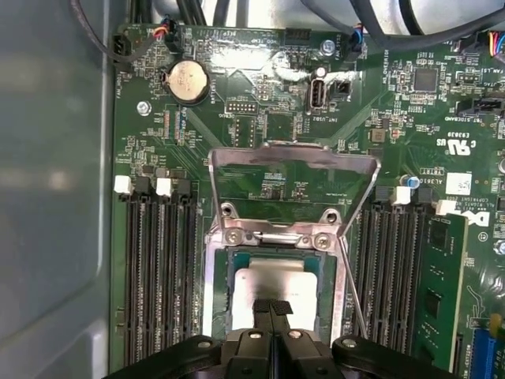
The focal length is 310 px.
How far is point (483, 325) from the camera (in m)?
0.17
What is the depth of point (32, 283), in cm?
11.6
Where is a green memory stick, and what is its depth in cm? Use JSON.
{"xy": [438, 288], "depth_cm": 14.9}
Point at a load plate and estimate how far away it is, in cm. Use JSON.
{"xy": [292, 178], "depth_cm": 16.7}
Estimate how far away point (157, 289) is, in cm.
17.1
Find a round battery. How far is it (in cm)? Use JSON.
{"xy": [188, 81], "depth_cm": 15.9}
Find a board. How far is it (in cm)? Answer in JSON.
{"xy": [260, 127], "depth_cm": 16.5}
